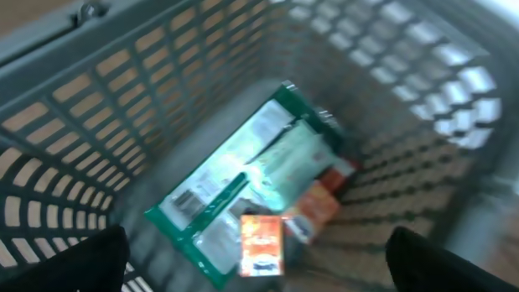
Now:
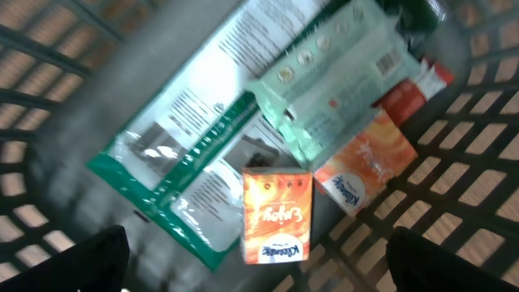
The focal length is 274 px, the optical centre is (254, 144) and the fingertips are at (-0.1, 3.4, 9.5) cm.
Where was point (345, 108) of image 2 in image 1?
[298, 180]
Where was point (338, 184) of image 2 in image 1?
[295, 221]
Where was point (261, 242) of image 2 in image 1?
[252, 259]
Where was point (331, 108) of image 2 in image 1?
[289, 180]
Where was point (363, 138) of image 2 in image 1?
[308, 194]
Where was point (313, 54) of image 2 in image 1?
[278, 151]
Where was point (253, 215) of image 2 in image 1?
[247, 240]
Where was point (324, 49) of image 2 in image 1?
[284, 148]
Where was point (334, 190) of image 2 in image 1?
[293, 225]
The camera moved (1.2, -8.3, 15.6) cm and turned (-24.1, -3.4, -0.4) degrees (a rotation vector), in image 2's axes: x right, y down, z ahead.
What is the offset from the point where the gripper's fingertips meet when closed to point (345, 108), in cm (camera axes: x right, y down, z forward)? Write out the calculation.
In image 1: (298, 180)
Lens distortion: small
Corrected for the turn = (298, 180) rotated by (24.1, 3.4, 0.4) degrees = (317, 62)
Disparity in y = 62 - 108 = -46 px
Pixels from centre = 62 - 144 = -82 px
Depth = (focal length · move down - pixels from centre · move ahead) / disparity = (274 · (-8.3) - (-82) · 15.6) / (-46) = (-2274.2 - (-1279.2)) / (-46) = -995 / (-46) = 21.6 cm
Right of the camera = (x - centre x) · depth / focal length = (345 - 254) · 21.6 / 274 = 7.2 cm
Down from the camera = (y - centre y) · depth / focal length = (108 - 144) · 21.6 / 274 = -2.8 cm
Offset = (right, down, depth) - fingertips = (7.2, -2.8, 21.6) - (-0.1, 3.4, 9.5) = (7.3, -6.2, 12.1) cm
Would the fingertips close on that exact spot? no
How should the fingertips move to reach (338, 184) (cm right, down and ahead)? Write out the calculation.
In image 1: (295, 221)
Lens distortion: small
Corrected for the turn = (295, 221) rotated by (24.1, 3.4, 0.4) degrees = (311, 104)
Disparity in y = 104 - 184 = -80 px
Pixels from centre = 104 - 144 = -40 px
Depth = (focal length · move down - pixels from centre · move ahead) / disparity = (274 · (-8.3) - (-40) · 15.6) / (-80) = (-2274.2 - (-624)) / (-80) = -1650.2 / (-80) = 20.6 cm
Right of the camera = (x - centre x) · depth / focal length = (338 - 254) · 20.6 / 274 = 6.3 cm
Down from the camera = (y - centre y) · depth / focal length = (184 - 144) · 20.6 / 274 = 3.0 cm
Offset = (right, down, depth) - fingertips = (6.3, 3.0, 20.6) - (-0.1, 3.4, 9.5) = (6.4, -0.4, 11.1) cm
Would the fingertips close on that exact spot? no
